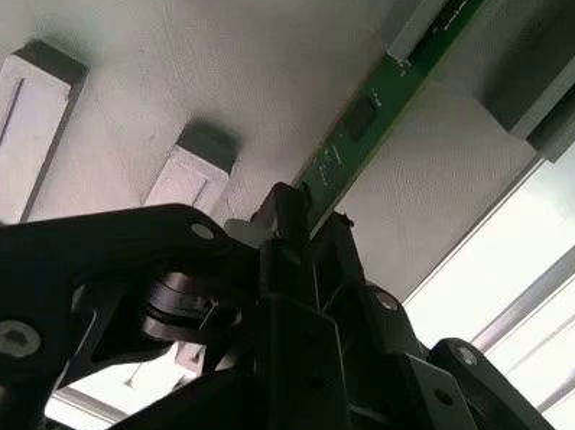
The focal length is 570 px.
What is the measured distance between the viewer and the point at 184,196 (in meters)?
0.16

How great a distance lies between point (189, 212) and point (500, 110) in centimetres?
8.4

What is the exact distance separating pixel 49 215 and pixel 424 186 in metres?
0.12

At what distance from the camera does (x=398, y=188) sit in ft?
0.57

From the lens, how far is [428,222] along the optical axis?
0.592 feet

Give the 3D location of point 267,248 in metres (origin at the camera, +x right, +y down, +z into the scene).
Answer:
(-0.004, 0.007, 0.121)

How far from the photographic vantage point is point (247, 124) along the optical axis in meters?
0.17

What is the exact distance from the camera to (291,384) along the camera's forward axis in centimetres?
7.9

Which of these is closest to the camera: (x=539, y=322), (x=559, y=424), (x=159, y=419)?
(x=159, y=419)

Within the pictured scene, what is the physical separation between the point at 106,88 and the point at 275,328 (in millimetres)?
100

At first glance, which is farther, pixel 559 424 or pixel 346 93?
pixel 559 424

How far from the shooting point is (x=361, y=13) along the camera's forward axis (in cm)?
15.1

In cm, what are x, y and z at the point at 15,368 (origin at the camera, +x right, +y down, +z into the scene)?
(-3.2, 1.8, 6.5)

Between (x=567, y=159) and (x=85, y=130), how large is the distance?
0.468 ft

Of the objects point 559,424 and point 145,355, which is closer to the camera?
point 145,355

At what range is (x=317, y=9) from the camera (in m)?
0.15

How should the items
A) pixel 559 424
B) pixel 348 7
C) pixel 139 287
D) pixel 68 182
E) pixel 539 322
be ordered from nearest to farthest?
pixel 139 287 < pixel 348 7 < pixel 68 182 < pixel 539 322 < pixel 559 424

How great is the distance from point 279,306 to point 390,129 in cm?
5.7

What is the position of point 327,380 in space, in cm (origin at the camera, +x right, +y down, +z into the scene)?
(0.6, 2.5, 8.4)

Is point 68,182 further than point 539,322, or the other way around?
point 539,322

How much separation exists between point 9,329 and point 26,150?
102 mm

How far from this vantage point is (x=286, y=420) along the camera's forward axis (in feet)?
0.23

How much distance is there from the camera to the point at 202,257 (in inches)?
4.26
